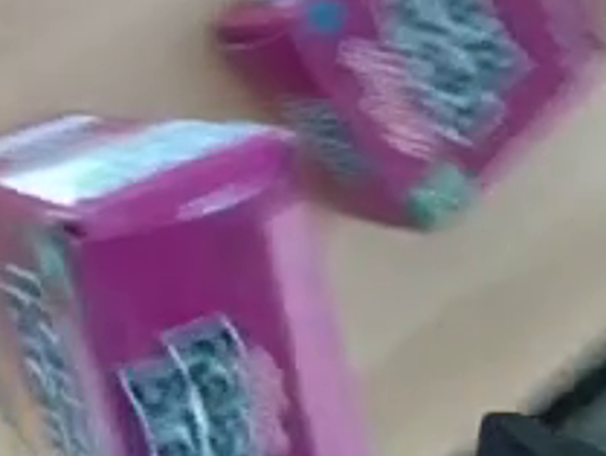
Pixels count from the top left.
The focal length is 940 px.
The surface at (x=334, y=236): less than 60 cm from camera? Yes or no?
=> Yes.
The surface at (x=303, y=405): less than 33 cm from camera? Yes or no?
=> Yes.
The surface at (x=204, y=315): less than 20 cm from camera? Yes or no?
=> Yes.
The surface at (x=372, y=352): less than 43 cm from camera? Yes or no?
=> Yes.
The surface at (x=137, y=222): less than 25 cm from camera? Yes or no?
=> Yes.
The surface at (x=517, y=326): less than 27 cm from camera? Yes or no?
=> No.
